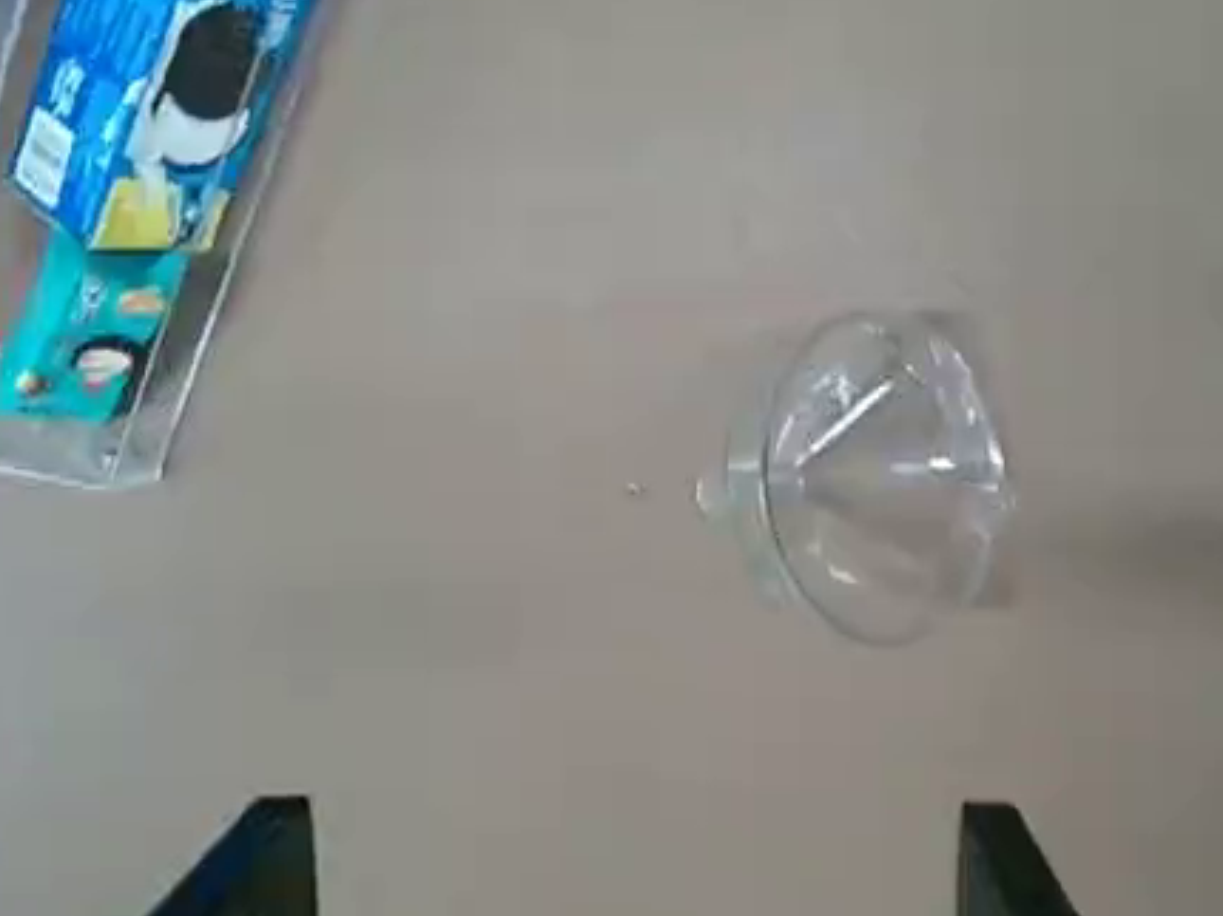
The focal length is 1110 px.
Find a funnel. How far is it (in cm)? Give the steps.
Position in the image: (863, 499)
Edges: (769, 592), (977, 385)
Span in the image = √((977 − 769)² + (592 − 385)²) = 293 px
Physical span ≈ 11.7 cm
Distance from the camera = focal length × physical span ÷ span in the image = 1110 × 11.7 ÷ 293 = 44.3 cm
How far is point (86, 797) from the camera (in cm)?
61.6
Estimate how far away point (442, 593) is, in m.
0.506
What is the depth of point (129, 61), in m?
0.429
